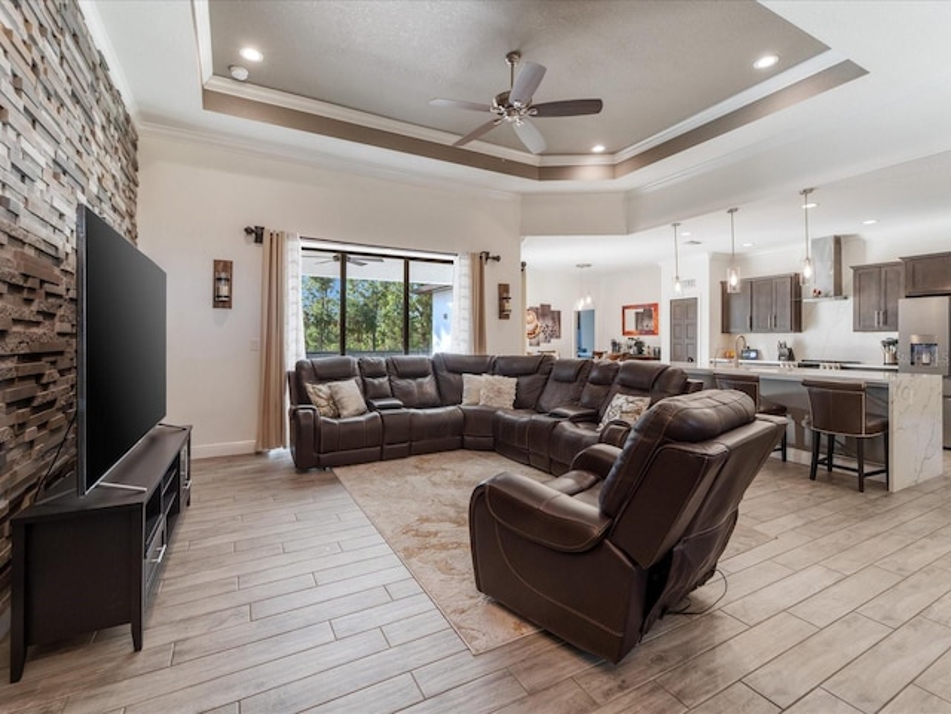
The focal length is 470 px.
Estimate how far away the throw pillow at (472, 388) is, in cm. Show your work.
Opposite edges: (472, 374), (472, 405)
Actual size ≈ 35.8 cm
Size in the image = 405 - 374 = 31 px
Depth = focal length · actual size / size in the image = 470 · 35.8 / 31 = 542.8 cm
